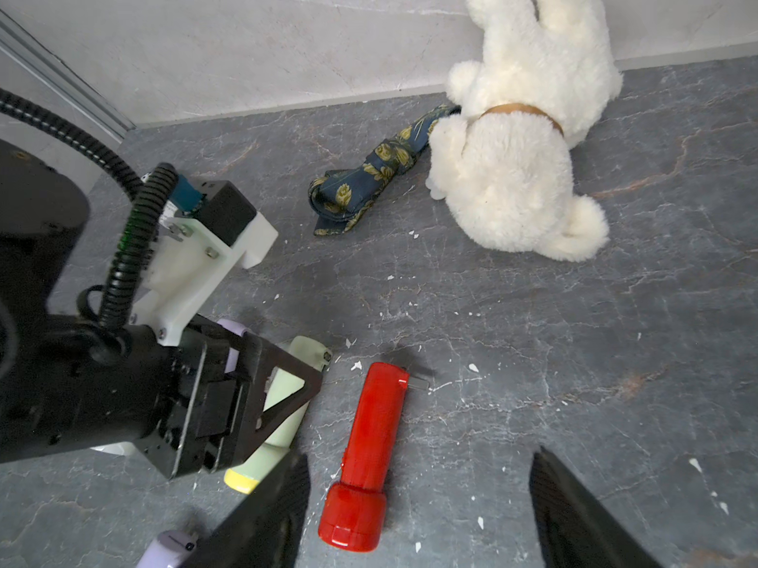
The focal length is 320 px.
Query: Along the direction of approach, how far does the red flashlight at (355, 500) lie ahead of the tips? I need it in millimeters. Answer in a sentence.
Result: The approach depth from the fingertips to the red flashlight at (355, 500) is about 77 millimeters.
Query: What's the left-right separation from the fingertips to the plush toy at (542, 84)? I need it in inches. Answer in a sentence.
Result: The sideways correction needed to align the end effector with the plush toy at (542, 84) is 3.7 inches to the right.
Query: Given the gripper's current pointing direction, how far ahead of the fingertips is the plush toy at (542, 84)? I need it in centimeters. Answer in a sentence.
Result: The fingertips would come level with the plush toy at (542, 84) after a forward move of 24.0 centimeters.
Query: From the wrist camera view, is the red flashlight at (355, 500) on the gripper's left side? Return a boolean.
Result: true
